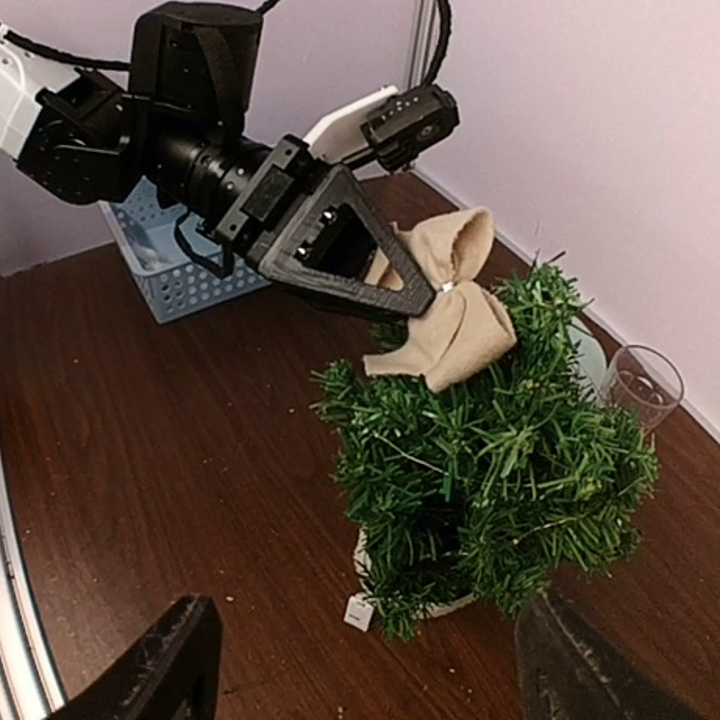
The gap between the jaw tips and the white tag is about 31.3 cm.
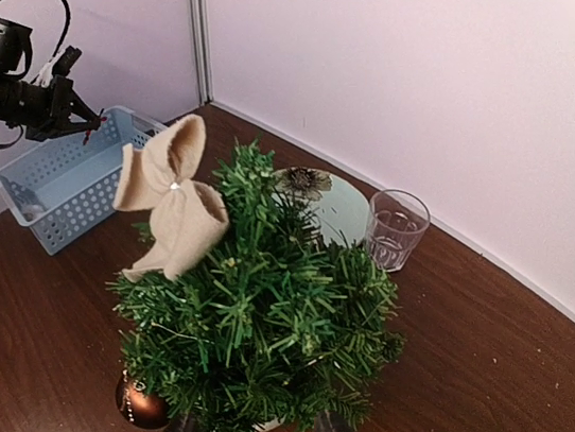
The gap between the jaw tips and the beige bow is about 10.7 cm.
